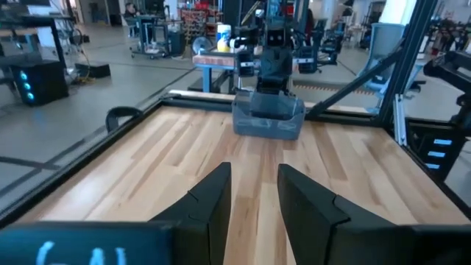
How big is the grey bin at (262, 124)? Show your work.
Real size ≈ 18.7 cm
Opposite edges: (232, 112), (303, 119)
Apparent size = sqrt((303 - 232)^2 + (119 - 112)^2) = 71 px
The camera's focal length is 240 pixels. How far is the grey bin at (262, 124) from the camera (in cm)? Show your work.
Depth = focal length * real size / apparent size = 240 * 18.7 / 71 = 63.2 cm
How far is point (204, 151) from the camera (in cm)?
57.2
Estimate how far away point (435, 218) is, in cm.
40.6
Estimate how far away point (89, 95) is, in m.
3.540
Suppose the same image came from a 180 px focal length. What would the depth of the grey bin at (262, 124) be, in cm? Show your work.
Depth = focal length * real size / apparent size = 180 * 18.7 / 71 = 47.4 cm
